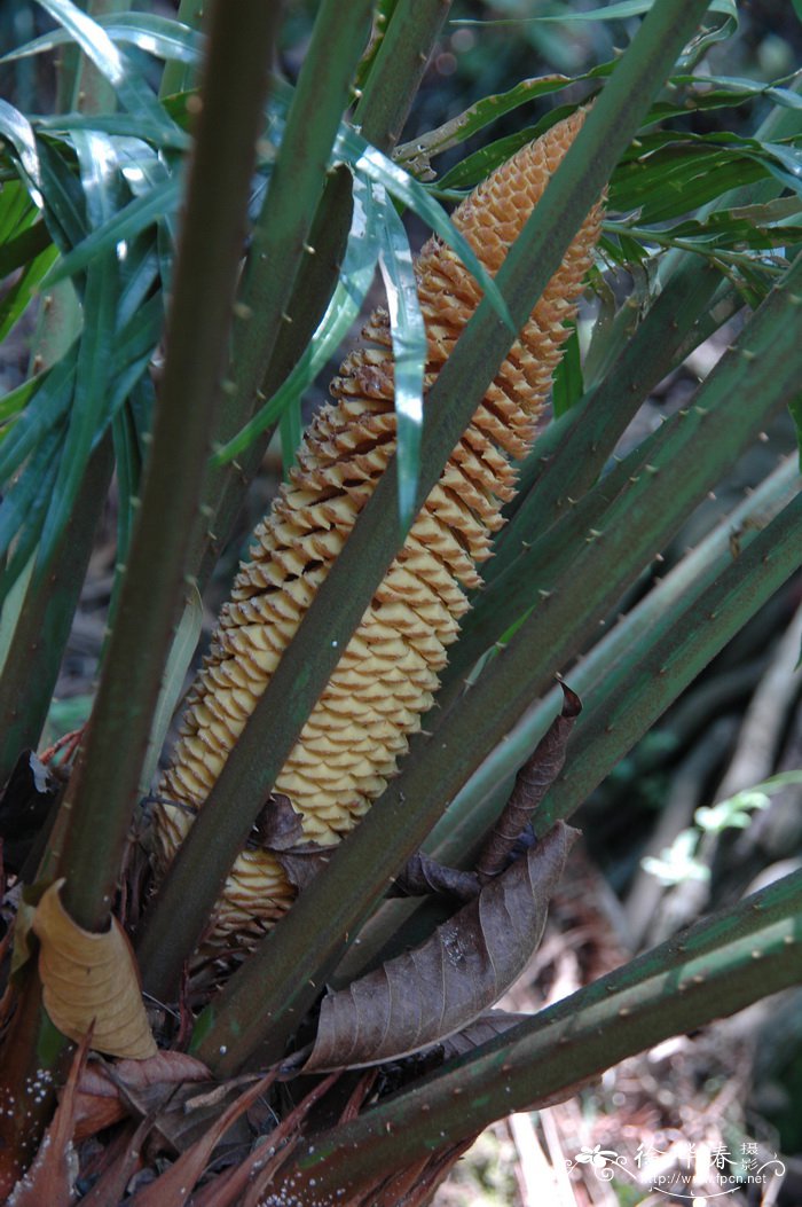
The photo places the large scaled cone at (409, 585) at a depth of 50 centimetres.
Measured from the camera, point (669, 1015) is 42 centimetres away.
The segment joining the dried brown leaf at (443, 970) and the narrow green leaf at (92, 342) has a length of 21 centimetres.
From the viewpoint of this photo, the dried brown leaf at (443, 970) is 51 centimetres away.
The estimated depth of the narrow green leaf at (92, 342) from the camera is 45 centimetres.
The estimated depth of point (105, 362) from the camera is 45 centimetres.
Point (488, 949) is at a depth of 51 centimetres.
